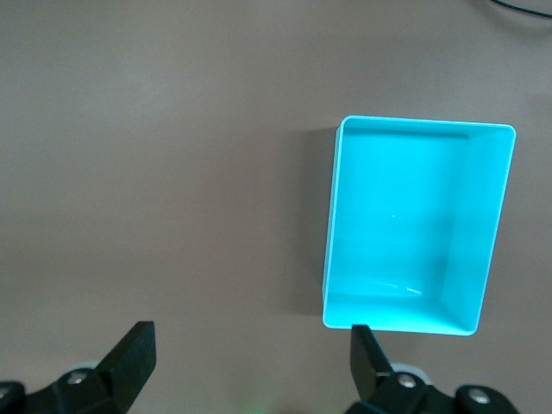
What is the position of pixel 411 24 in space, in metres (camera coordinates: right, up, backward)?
(0.210, 0.289, -0.520)

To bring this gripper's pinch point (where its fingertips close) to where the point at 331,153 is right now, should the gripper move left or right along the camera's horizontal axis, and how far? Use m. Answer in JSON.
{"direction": "right", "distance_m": 0.101}

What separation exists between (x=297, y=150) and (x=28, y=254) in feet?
1.732

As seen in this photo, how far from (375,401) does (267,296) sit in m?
0.537

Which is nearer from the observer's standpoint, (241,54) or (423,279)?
(241,54)

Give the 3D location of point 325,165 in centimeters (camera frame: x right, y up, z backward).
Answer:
(8.1, 7.3, -56.7)

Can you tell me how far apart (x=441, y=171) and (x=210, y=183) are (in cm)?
39.4

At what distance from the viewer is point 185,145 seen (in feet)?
1.850

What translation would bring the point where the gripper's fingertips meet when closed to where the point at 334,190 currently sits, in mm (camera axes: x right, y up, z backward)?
(97, 88, -352)

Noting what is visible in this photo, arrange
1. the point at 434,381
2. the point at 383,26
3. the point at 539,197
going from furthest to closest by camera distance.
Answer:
1. the point at 434,381
2. the point at 539,197
3. the point at 383,26

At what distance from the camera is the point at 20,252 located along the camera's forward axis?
60.9 cm

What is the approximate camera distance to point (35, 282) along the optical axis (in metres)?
0.620

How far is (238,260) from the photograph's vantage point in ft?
1.986

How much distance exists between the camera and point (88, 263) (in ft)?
2.005

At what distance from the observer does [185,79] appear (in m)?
0.542

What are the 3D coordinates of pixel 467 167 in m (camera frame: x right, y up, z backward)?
(0.319, 0.069, -0.560)

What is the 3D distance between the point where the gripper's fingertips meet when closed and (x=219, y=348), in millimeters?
533

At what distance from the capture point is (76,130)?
56.2 cm

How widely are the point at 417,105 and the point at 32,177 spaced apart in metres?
0.669

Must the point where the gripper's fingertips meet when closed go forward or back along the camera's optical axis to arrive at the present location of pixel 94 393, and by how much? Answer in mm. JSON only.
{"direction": "back", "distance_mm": 65}

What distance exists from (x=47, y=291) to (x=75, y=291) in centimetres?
5.5

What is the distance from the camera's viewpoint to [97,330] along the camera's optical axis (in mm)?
640

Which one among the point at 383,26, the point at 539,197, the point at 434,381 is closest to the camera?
the point at 383,26

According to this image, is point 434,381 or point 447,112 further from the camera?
point 434,381

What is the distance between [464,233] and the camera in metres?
0.556

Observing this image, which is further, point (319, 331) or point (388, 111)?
point (319, 331)

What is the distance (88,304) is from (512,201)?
0.794m
